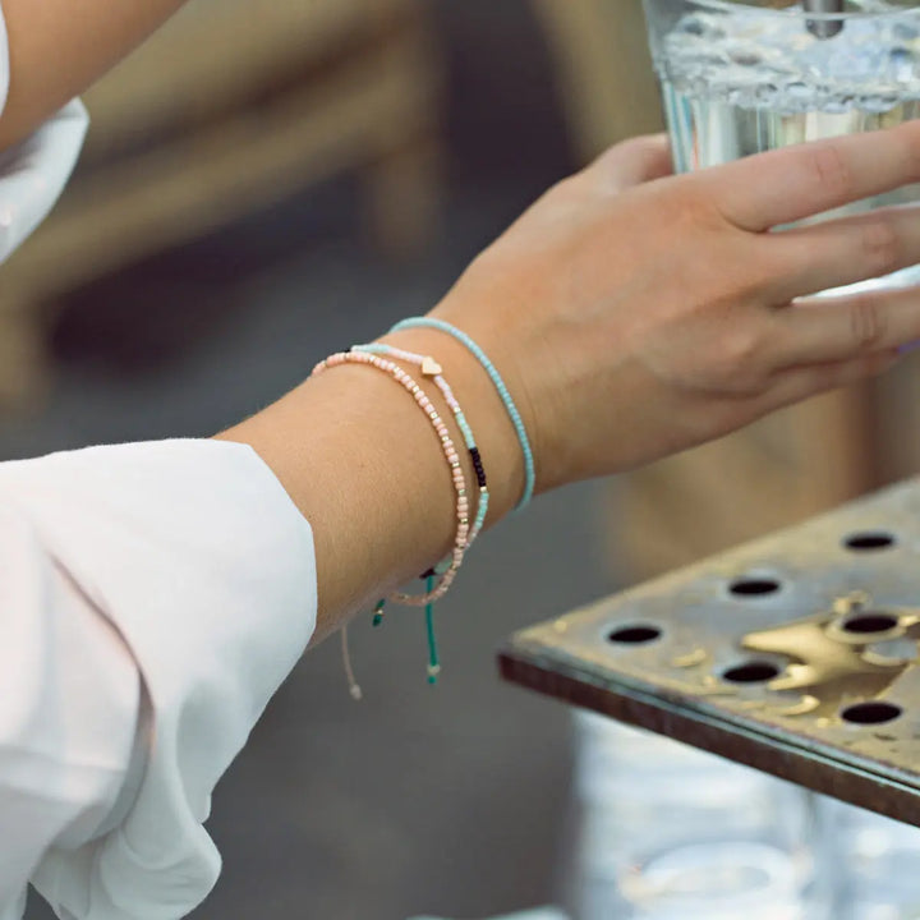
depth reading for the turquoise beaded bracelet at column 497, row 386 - 69.1 cm
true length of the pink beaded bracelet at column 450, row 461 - 6.1 cm
